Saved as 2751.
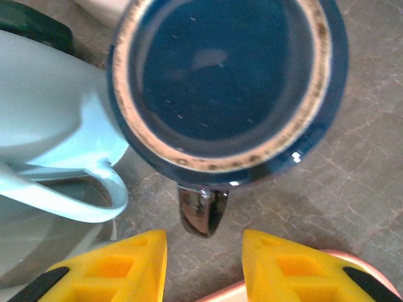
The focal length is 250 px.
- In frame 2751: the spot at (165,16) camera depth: 8.4 centimetres
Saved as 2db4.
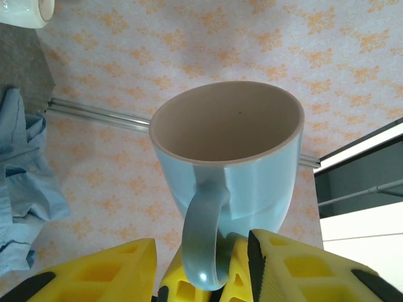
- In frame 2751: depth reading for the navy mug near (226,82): 8.0 centimetres
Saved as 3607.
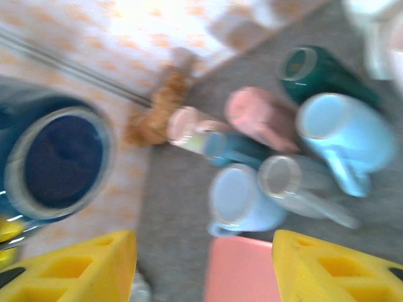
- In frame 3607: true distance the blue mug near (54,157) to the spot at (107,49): 63.2 centimetres
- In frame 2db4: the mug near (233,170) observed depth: 11.2 centimetres
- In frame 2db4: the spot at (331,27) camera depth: 46.2 centimetres
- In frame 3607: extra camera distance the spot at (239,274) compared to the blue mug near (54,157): 27.8 centimetres
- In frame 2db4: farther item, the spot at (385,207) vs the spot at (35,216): the spot at (385,207)
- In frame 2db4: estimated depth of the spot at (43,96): 62.1 centimetres
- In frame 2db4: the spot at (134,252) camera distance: 7.7 centimetres
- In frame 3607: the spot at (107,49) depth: 67.8 centimetres
